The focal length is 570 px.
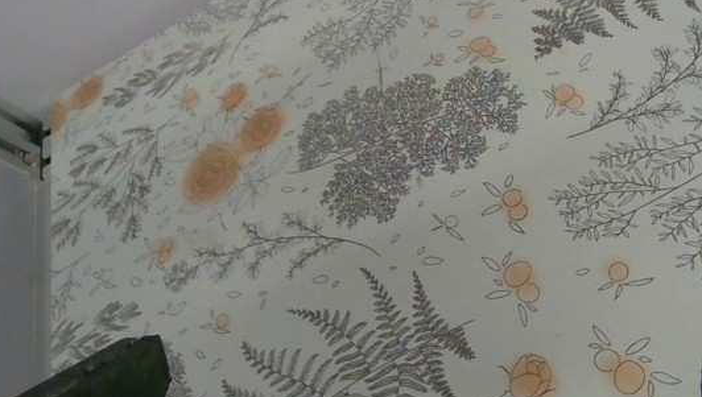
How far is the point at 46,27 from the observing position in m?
0.434

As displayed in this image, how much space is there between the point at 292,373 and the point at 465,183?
0.402ft

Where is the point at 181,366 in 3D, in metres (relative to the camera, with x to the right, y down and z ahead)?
(-0.085, 0.085, 0.310)

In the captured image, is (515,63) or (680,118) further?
(515,63)

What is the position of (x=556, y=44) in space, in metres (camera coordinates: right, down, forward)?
(0.108, -0.081, 0.286)

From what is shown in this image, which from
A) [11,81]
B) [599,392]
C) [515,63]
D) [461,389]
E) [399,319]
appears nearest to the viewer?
[599,392]

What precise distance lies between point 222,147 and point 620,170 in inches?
9.16

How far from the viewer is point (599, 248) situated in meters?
0.238

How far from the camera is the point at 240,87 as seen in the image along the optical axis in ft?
1.239

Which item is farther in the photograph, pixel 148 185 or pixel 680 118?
pixel 148 185

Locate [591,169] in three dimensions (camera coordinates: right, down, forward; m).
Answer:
(0.111, -0.013, 0.252)

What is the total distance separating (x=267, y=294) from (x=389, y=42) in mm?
160

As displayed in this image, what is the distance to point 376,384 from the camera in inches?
10.23

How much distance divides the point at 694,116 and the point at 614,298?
9.2cm

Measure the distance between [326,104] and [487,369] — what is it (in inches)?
6.96

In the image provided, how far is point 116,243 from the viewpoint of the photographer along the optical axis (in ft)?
1.207

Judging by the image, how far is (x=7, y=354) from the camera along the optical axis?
0.402 m

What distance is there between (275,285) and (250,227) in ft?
0.132

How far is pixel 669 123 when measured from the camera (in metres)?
0.244

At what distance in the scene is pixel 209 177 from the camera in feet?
1.170

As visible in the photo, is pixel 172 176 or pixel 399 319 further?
pixel 172 176

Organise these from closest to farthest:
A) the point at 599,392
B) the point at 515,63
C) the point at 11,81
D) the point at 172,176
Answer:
the point at 599,392
the point at 515,63
the point at 172,176
the point at 11,81

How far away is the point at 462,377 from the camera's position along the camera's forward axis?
0.244m
